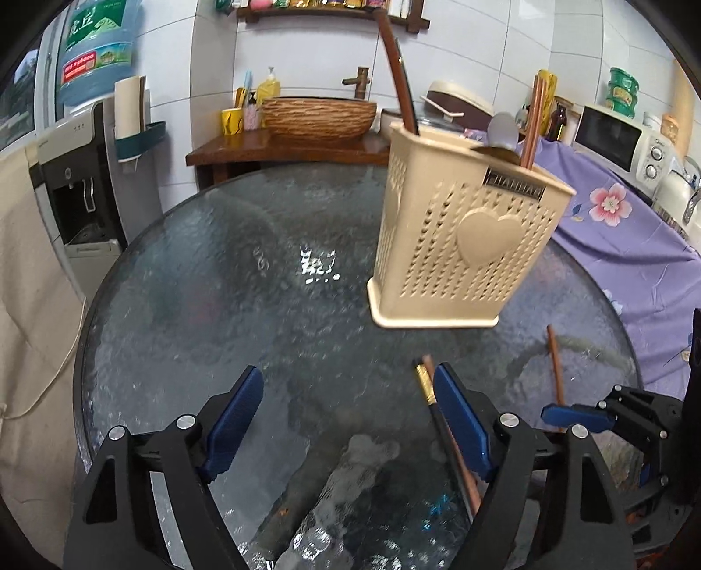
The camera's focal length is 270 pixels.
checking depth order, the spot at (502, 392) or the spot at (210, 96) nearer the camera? the spot at (502, 392)
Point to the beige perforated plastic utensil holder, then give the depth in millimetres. (465, 246), 173 mm
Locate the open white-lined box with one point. I don't see any open white-lined box in this image.
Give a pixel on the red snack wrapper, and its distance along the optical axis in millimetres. I don't see a red snack wrapper.
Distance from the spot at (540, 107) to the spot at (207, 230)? ~416 mm
